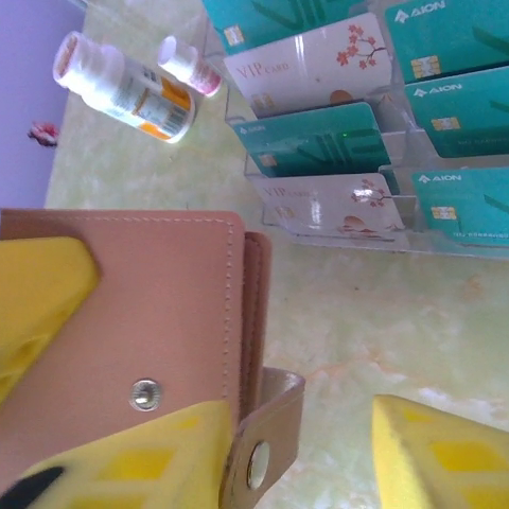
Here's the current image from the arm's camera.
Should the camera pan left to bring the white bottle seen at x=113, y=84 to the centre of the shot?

yes

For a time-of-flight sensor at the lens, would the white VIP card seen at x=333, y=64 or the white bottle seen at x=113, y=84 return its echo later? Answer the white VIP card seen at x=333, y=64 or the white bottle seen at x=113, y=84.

the white bottle

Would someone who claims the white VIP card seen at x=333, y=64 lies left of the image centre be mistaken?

yes

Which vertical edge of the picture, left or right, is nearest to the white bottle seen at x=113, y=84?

left

